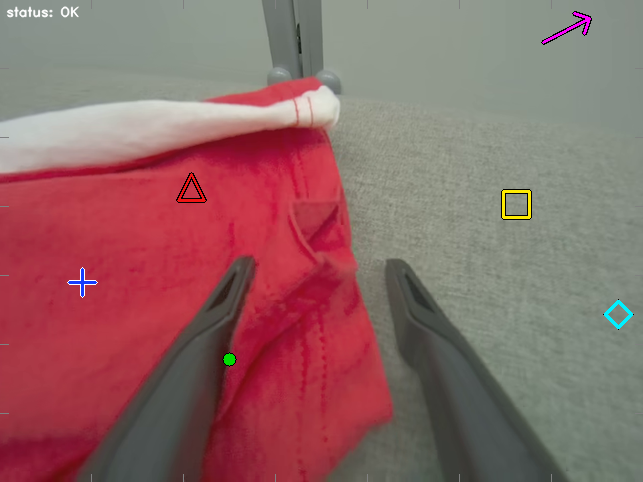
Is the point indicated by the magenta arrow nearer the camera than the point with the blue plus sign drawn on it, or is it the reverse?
Closer: the point with the blue plus sign drawn on it
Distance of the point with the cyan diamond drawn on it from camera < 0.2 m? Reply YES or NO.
YES
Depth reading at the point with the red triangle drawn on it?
I'd estimate 0.116 m.
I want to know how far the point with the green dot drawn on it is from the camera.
0.078 m.
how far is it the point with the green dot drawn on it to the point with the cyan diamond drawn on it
Roughly 0.108 m.
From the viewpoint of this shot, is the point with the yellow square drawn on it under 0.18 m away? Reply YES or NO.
YES
